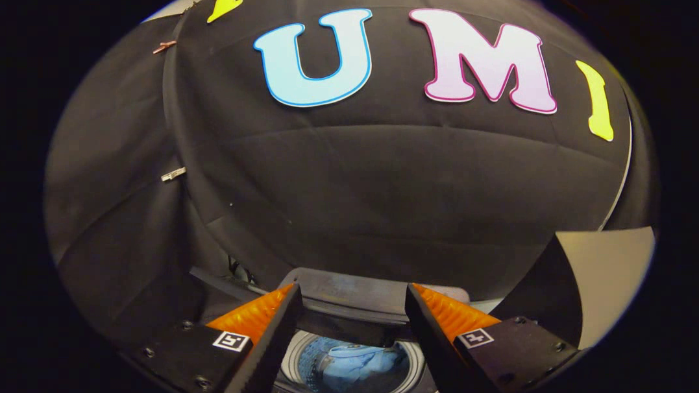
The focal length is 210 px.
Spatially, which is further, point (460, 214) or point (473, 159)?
point (460, 214)

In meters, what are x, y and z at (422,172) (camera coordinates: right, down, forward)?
(0.179, -0.070, 0.503)

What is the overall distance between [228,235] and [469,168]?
0.943 meters

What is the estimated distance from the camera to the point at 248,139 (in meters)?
0.584

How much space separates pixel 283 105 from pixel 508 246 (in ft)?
2.713

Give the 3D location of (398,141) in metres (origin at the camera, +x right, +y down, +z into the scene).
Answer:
(0.116, -0.150, 0.480)

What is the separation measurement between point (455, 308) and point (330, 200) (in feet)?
1.777

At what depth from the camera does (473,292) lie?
0.688 m

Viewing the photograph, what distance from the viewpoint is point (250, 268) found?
0.930m

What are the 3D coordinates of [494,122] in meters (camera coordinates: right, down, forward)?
(0.332, -0.201, 0.381)

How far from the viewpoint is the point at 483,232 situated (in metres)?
0.530

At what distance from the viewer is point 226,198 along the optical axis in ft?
2.472

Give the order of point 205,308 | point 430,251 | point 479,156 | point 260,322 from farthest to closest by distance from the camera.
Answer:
point 205,308
point 430,251
point 479,156
point 260,322

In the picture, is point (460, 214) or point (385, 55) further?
point (460, 214)

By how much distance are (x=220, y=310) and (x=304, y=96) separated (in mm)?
1281

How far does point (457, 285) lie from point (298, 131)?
2.737 feet

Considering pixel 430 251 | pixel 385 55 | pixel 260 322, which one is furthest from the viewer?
pixel 430 251

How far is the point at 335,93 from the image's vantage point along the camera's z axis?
0.454 metres

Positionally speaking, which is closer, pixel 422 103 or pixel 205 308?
pixel 422 103

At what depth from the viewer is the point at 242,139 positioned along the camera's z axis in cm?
58.7

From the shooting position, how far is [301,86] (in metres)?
0.462

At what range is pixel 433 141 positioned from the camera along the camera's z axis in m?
0.455

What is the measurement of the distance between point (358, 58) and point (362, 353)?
1.027 m
